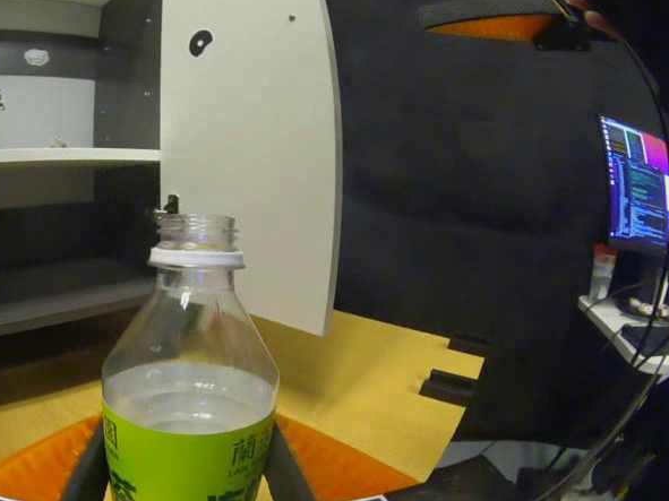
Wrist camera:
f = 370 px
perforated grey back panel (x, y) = not found
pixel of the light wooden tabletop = (370,383)
